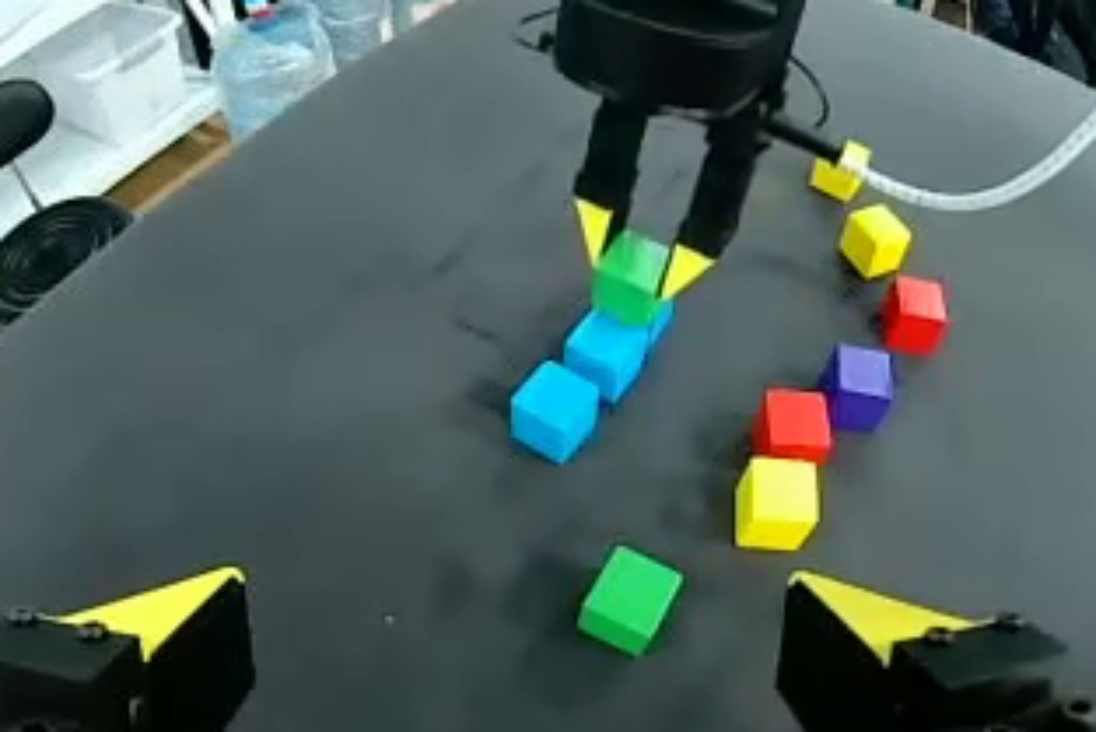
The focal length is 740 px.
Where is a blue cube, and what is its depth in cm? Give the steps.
Position in the image: (555, 411)
Opposite edges: (532, 450), (573, 376)
Span in the image = sqrt((573 - 532)^2 + (450 - 376)^2) = 85 px
True span: about 3.9 cm
Depth = focal length * true span / span in the image = 740 * 3.9 / 85 = 34.0 cm
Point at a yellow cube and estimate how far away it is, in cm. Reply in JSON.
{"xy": [779, 492], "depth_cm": 29.7}
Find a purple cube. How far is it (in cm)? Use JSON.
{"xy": [856, 383], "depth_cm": 33.2}
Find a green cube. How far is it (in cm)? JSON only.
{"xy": [632, 597], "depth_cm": 27.0}
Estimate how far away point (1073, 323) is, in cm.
39.2
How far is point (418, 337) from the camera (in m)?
0.40
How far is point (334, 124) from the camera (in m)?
0.54
